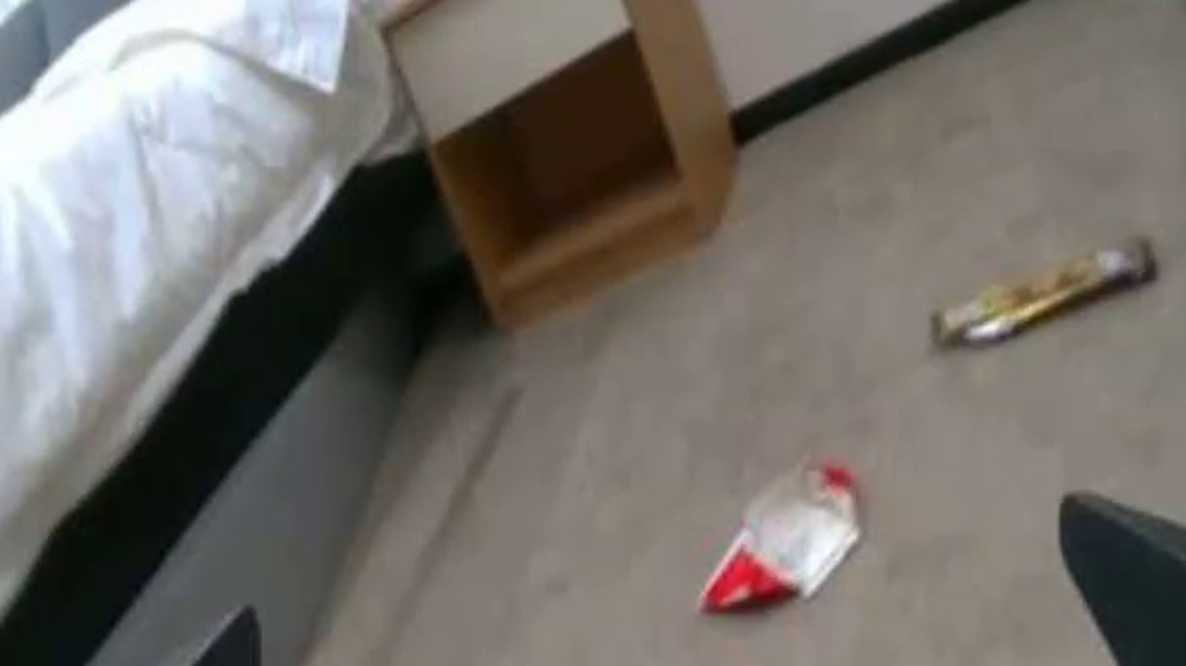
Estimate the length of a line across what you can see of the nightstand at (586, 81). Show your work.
Real size ≈ 48.0 cm
Edge pixels: (426, 138), (707, 40)
Size in pixels = √((707 − 426)² + (138 − 40)²) = 298 px
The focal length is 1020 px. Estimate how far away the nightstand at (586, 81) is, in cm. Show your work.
Depth = focal length × real size ÷ size in pixels = 1020 × 48.0 ÷ 298 = 164.3 cm
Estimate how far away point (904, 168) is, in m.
1.387
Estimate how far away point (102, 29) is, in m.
1.415
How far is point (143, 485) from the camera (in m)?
1.109
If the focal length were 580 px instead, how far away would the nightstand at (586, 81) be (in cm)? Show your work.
Depth = focal length × real size ÷ size in pixels = 580 × 48.0 ÷ 298 = 93.4 cm
